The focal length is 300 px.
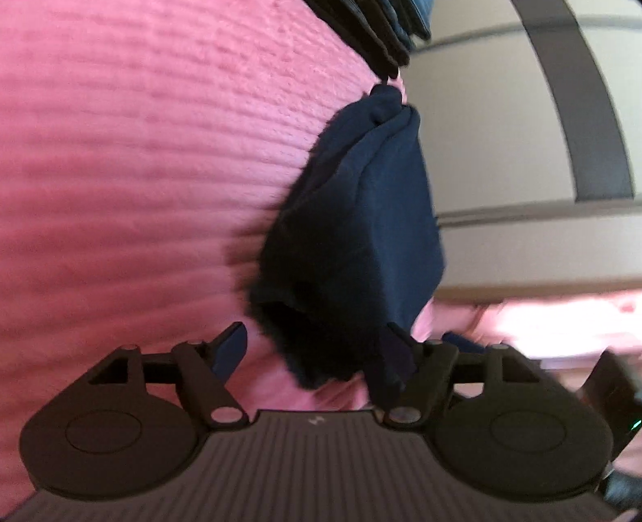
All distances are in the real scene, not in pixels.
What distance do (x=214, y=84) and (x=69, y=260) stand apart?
0.465 feet

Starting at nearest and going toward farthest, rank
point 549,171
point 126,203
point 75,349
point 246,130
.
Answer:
point 75,349 < point 126,203 < point 246,130 < point 549,171

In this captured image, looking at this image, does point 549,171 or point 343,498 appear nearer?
point 343,498

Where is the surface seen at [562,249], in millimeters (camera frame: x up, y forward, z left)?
(45, 948, -958)

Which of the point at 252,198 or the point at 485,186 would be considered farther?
the point at 485,186

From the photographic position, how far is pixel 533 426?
0.164 feet

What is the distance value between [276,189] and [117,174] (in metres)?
0.114

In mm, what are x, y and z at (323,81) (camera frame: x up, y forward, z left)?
(177, 268, -3)

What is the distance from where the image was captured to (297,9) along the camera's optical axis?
241 millimetres

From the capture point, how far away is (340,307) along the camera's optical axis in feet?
0.593

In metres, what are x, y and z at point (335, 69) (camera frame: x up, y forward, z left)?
(0.206, 0.285, -0.016)

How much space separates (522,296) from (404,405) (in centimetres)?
127.6

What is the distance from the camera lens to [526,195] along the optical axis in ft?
3.331

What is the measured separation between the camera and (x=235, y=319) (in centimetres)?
18.4

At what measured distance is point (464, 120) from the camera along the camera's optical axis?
3.596 ft

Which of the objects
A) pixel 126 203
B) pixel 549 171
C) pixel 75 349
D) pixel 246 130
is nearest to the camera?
pixel 75 349

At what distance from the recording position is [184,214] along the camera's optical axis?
159mm

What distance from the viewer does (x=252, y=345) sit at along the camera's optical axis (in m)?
0.193

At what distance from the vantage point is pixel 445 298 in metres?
1.243

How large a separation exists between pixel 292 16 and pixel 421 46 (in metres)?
1.248

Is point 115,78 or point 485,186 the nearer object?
point 115,78

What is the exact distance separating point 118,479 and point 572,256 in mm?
1370
